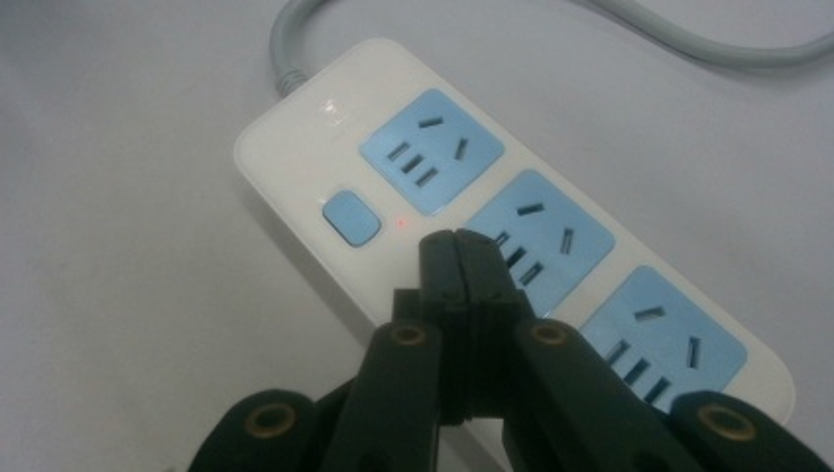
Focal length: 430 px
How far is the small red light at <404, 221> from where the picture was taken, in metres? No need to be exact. 0.13 metres
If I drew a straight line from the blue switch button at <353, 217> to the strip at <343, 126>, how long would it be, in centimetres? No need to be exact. 3 centimetres
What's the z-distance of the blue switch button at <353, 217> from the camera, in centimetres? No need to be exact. 13 centimetres
